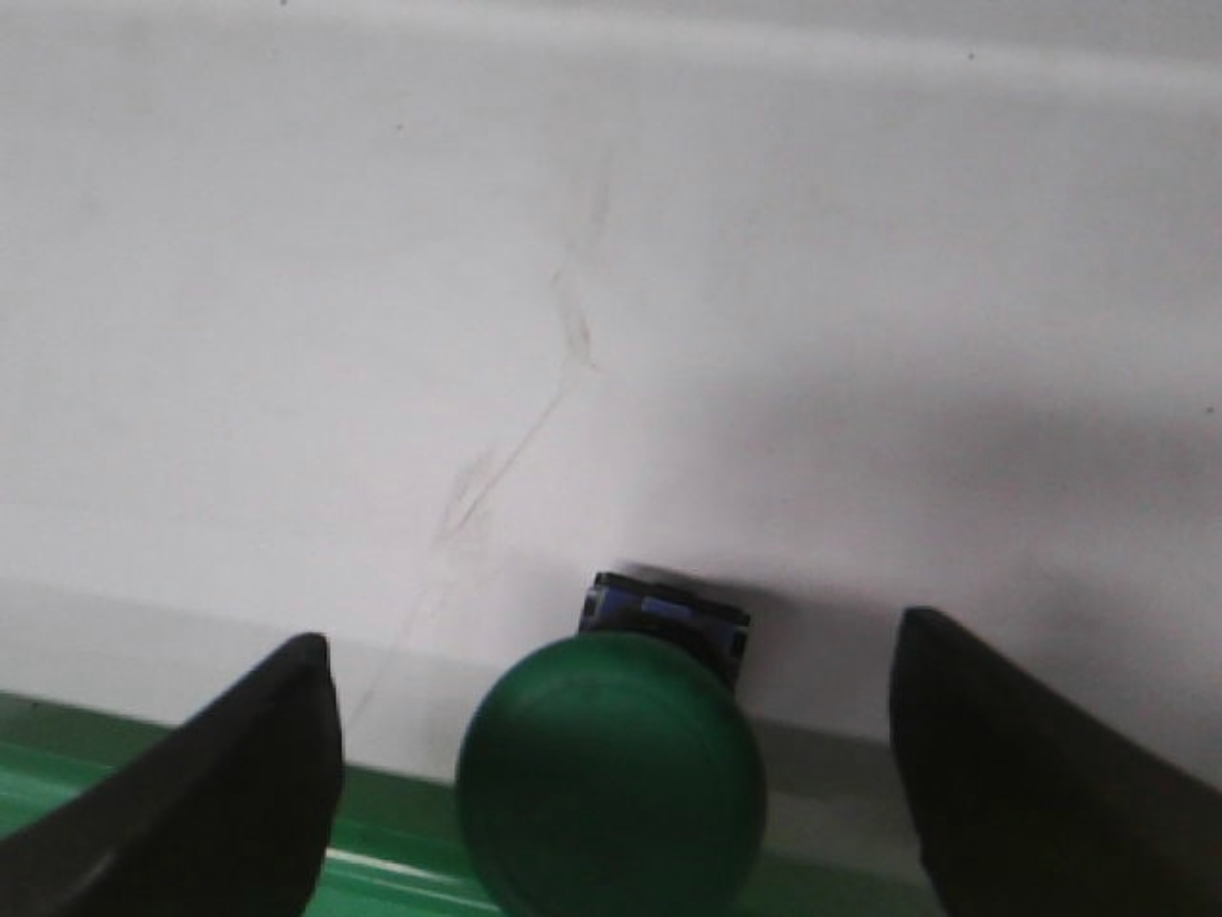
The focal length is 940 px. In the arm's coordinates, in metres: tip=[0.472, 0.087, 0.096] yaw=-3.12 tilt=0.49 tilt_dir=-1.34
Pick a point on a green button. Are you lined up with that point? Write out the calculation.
Green button: pixel (613, 774)
Spot straight below the gripper: (630, 693)
Gap right in the picture ≈ -0.002 m
Gap up in the picture ≈ -0.010 m
Picture right, in the arm's axes = (cos(yaw), sin(yaw)) = (cos(-3.12), sin(-3.12)) = (-1.000, -0.022)
Picture up, in the arm's axes = (-sin(yaw), cos(yaw)) = (0.022, -1.000)
Move = gap right × picture right + gap up × picture up = -0.002 × (-1.000, -0.022) + (-0.010) × (0.022, -1.000) = (0.002, 0.010) m
Target = tip + move = (0.472, 0.087) + (0.002, 0.010) = (0.474, 0.097) m
Length of the move = √(0.002² + 0.010²) = 0.010 m
Lined up (within 0.02 m)? 0.010 < 0.02, so yes
